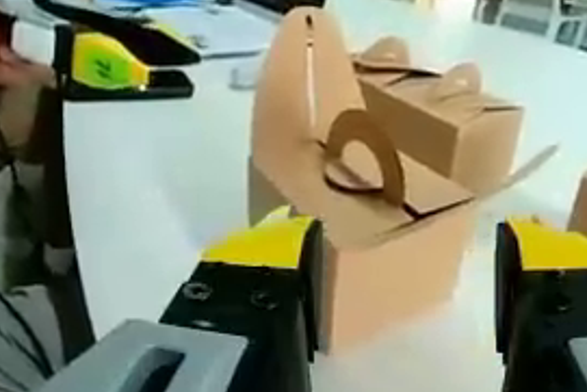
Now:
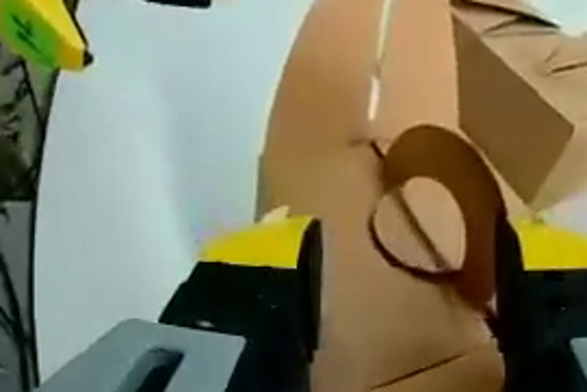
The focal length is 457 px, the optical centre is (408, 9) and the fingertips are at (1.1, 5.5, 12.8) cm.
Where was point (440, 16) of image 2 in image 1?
[347, 57]
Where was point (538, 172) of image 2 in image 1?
[444, 162]
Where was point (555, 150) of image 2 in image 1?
[450, 146]
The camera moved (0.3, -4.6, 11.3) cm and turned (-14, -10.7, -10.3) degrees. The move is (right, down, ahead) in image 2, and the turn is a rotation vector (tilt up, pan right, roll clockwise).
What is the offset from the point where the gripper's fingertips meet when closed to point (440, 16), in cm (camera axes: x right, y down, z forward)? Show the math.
In image 1: (347, 57)
Lens distortion: small
Corrected for the turn = (347, 57) rotated by (14, 10.7, 10.3) degrees = (435, -59)
Shift in y = -59 - 16 = -75 px
Pixels from centre = -59 - 9 = -68 px
Depth = (focal length * move down - pixels from centre * move ahead) / shift = (457 * (-4.6) - (-68) * 11.3) / (-75) = (-2102.2 - (-768.4)) / (-75) = -1333.8 / (-75) = 17.8 cm
Right of the camera = (x - centre x) * depth / focal length = (440 - 408) * 17.8 / 457 = 1.2 cm
Down from the camera = (y - centre y) * depth / focal length = (16 - 9) * 17.8 / 457 = 0.3 cm
Offset = (right, down, depth) - fingertips = (1.2, 0.3, 17.8) - (1.1, 5.5, 12.8) = (0.1, -5.2, 5.0) cm
Between the fingers? no
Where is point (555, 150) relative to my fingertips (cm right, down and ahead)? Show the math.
In image 1: (450, 146)
Lens distortion: significant, but it mostly cancels in the depth
Corrected for the turn = (450, 146) rotated by (14, 10.7, 10.3) degrees = (519, 46)
Shift in y = 46 - 150 = -104 px
Pixels from centre = 46 - 9 = 37 px
Depth = (focal length * move down - pixels from centre * move ahead) / shift = (457 * (-4.6) - 37 * 11.3) / (-104) = (-2102.2 - 418.1) / (-104) = -2520.3 / (-104) = 24.2 cm
Right of the camera ≈ 8.3 cm
Down from the camera ≈ 8.0 cm
Offset = (right, down, depth) - fingertips = (8.3, 8.0, 24.2) - (1.1, 5.5, 12.8) = (7.2, 2.5, 11.4) cm
Between the fingers? no
